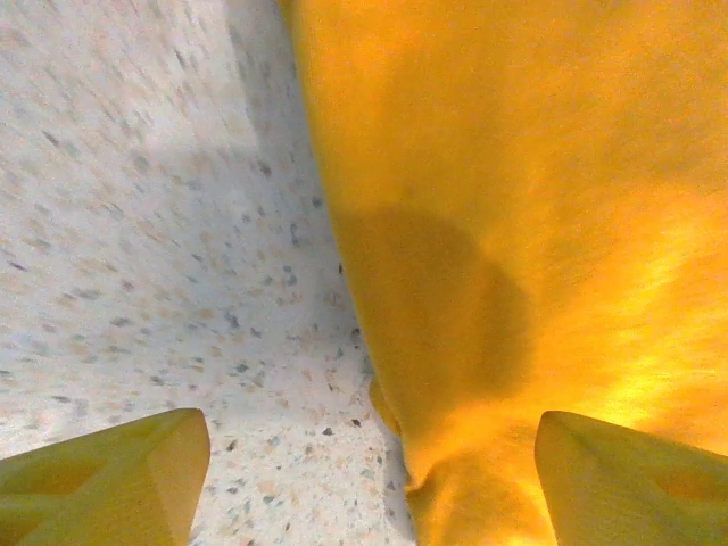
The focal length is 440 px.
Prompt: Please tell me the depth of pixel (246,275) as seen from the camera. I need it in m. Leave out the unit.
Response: 0.131

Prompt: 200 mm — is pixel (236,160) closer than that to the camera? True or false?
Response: true

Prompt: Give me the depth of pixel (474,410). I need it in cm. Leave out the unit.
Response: 11.4

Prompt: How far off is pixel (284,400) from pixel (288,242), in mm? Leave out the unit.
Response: 46

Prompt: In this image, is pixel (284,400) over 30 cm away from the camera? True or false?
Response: false

